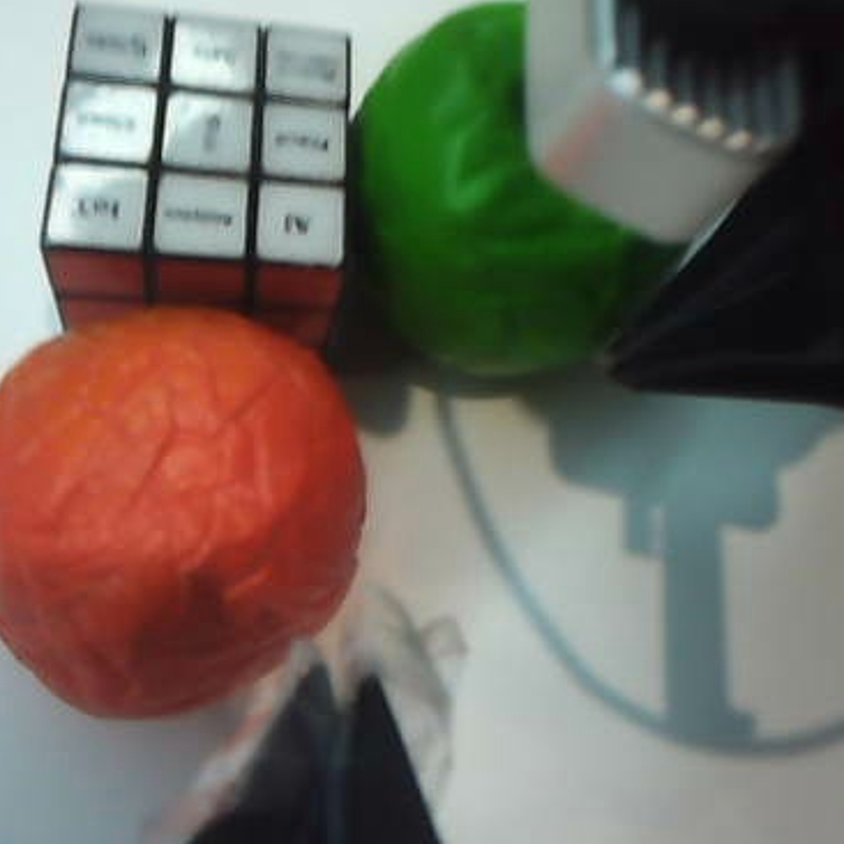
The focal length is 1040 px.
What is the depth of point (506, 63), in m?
0.21
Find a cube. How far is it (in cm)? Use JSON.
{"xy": [197, 192], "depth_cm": 20.0}
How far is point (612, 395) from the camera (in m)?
0.27
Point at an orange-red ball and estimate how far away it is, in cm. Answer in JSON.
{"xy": [160, 469], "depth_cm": 16.5}
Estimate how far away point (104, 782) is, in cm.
20.8
